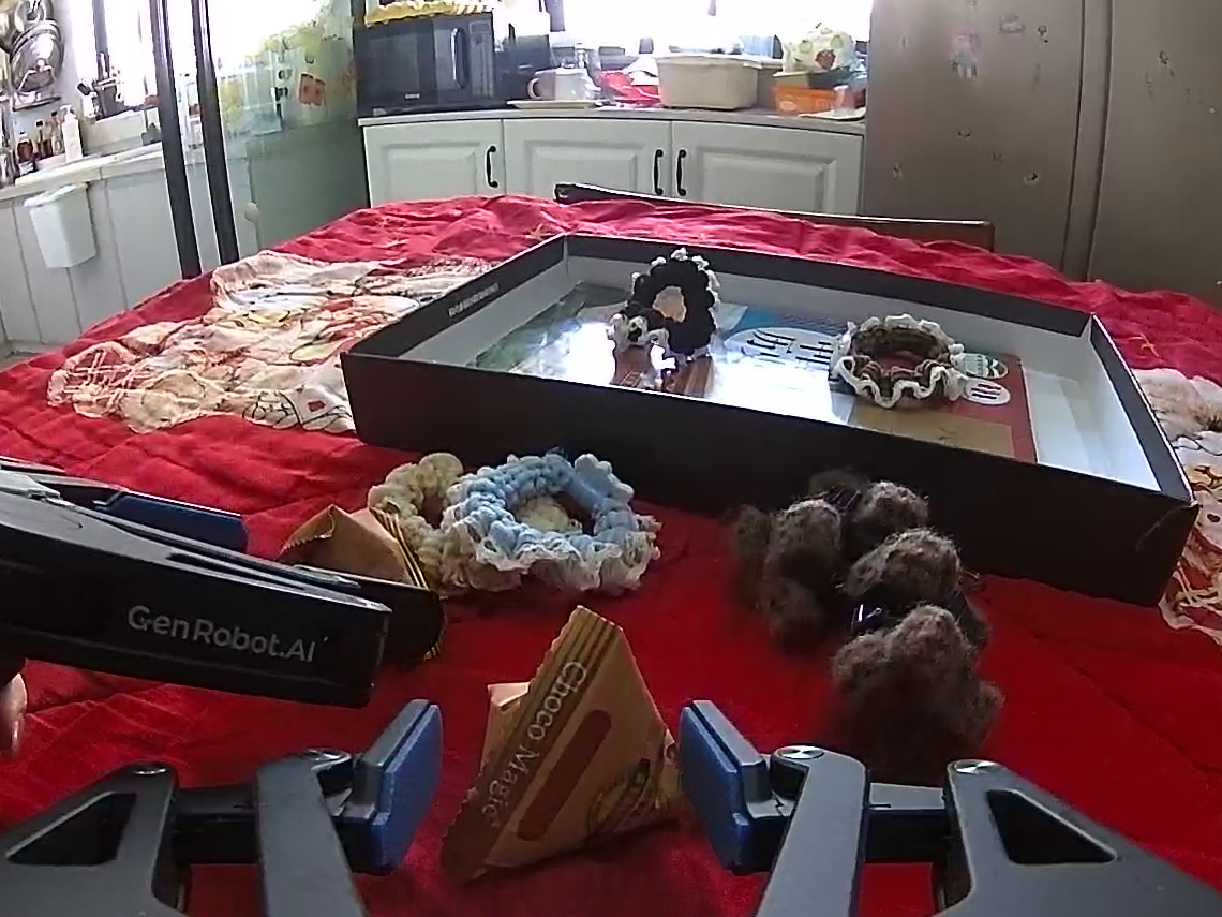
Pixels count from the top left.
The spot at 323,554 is three centimetres above the table.
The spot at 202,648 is seven centimetres above the table.
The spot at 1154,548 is two centimetres above the table.
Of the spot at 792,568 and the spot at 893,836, the spot at 893,836 is higher.
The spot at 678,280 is three centimetres above the table.
